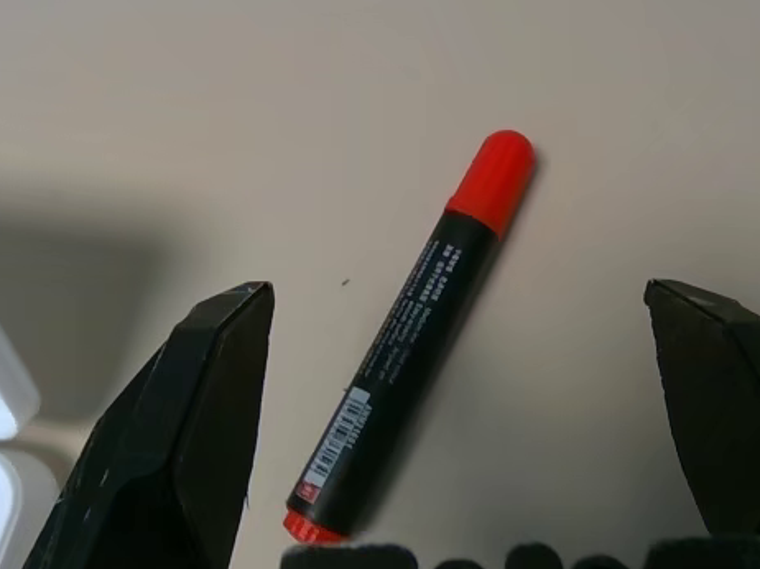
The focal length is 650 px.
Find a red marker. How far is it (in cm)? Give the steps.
Position in the image: (329, 499)
Edge pixels: (383, 324), (443, 355)
Span in the image = sqrt((443 - 383)**2 + (355 - 324)**2) = 68 px
Physical span ~ 1.7 cm
Depth = focal length * physical span / span in the image = 650 * 1.7 / 68 = 16.2 cm
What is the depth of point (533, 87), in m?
0.20
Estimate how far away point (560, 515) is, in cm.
15.7
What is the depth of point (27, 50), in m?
0.24
